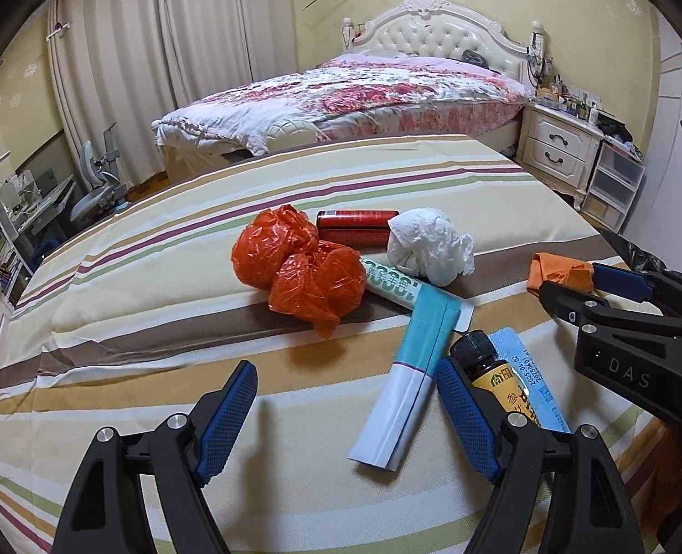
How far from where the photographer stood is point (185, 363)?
0.445 feet

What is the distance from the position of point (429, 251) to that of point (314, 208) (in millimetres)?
119

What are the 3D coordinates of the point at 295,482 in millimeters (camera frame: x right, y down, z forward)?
(-19, 84, 92)

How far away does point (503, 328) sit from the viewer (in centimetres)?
12.9

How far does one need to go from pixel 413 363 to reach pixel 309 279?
60 mm

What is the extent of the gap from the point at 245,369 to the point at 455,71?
1843 mm

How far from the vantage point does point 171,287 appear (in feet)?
0.592

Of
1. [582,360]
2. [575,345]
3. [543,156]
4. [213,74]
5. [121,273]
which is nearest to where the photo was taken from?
[582,360]

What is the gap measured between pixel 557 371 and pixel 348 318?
11.9 centimetres

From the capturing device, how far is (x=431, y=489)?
3.29 inches

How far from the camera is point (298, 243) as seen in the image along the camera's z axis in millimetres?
139

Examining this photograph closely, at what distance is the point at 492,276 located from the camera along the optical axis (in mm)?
157

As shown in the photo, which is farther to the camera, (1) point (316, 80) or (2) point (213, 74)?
(2) point (213, 74)

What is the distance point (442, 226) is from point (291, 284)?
81 mm

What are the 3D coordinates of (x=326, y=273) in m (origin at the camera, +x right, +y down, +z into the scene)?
(-0.007, -0.002, 0.129)

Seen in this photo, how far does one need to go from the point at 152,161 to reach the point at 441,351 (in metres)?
2.894

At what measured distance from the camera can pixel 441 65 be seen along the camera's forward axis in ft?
4.402

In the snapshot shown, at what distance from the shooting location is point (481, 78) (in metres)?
1.081

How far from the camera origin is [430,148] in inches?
12.01

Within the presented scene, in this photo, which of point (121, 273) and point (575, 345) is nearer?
point (575, 345)

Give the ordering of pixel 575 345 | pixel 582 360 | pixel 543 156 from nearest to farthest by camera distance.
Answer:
pixel 582 360 → pixel 575 345 → pixel 543 156

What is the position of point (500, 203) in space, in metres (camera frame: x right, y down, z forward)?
(0.140, -0.066, 0.211)
